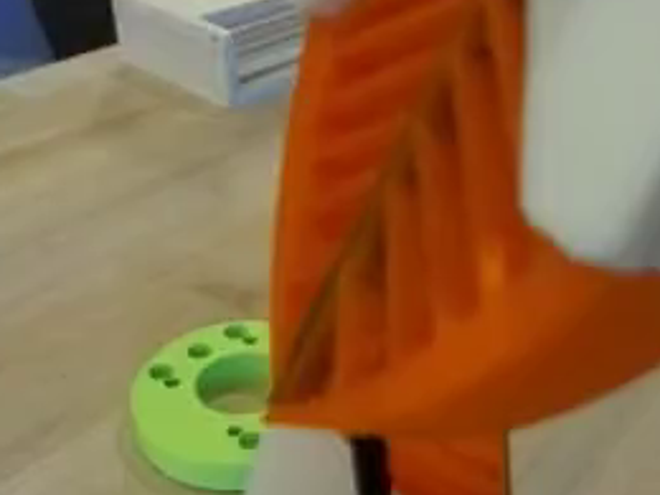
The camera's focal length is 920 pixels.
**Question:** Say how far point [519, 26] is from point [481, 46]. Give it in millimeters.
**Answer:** 8mm

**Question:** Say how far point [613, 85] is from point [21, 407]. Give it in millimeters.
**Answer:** 371mm

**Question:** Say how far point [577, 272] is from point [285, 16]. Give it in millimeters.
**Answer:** 608mm

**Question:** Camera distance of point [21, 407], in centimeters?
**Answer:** 41.4cm

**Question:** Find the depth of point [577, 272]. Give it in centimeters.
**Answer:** 9.5cm

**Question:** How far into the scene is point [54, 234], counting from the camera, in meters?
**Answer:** 0.525m

